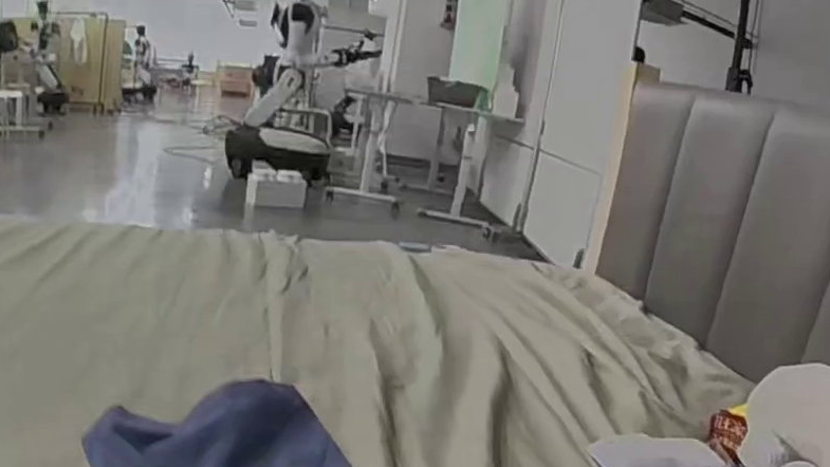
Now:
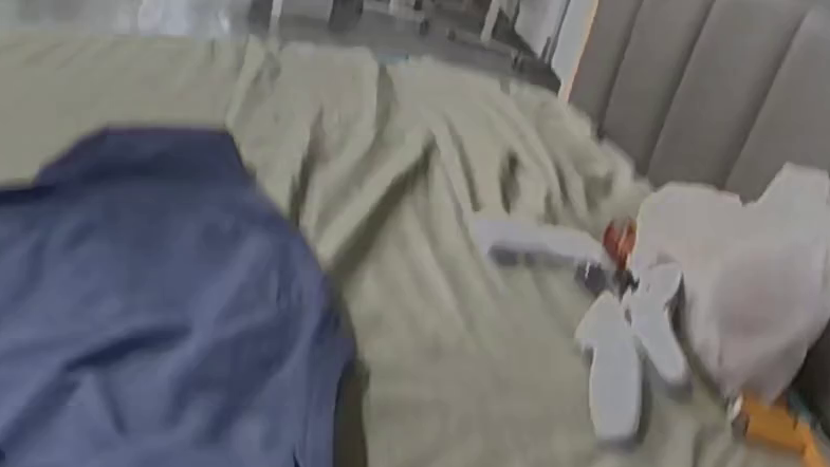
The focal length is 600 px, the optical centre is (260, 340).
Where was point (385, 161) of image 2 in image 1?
[466, 377]
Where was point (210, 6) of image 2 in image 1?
[176, 197]
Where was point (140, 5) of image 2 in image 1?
[107, 197]
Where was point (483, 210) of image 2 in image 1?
[592, 429]
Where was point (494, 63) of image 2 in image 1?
[468, 238]
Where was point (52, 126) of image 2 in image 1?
[56, 348]
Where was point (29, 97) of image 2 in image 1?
[22, 308]
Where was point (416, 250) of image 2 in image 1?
out of view
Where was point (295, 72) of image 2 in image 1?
[324, 272]
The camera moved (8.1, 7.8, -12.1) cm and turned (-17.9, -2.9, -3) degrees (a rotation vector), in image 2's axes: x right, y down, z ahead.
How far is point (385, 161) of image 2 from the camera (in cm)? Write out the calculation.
Match in image 1: (466, 377)
Lens distortion: small
Without the rotation = (466, 377) rotated by (17.9, 2.9, 3) degrees = (510, 198)
Disparity in x = 510 − 385 = 125 px
Pixels from centre = 510 − 260 = 250 px
Depth = (focal length × move right − pixels from centre × move ahead) / disparity = (600 × 8.1 − 250 × (-12.1)) / 125 = (4860 − (-3025)) / 125 = 7885 / 125 = 63.1 cm
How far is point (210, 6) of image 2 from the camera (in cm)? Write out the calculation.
Match in image 1: (176, 197)
Lens distortion: too large to triangulate
Depth by eye ≈ 316.2 cm
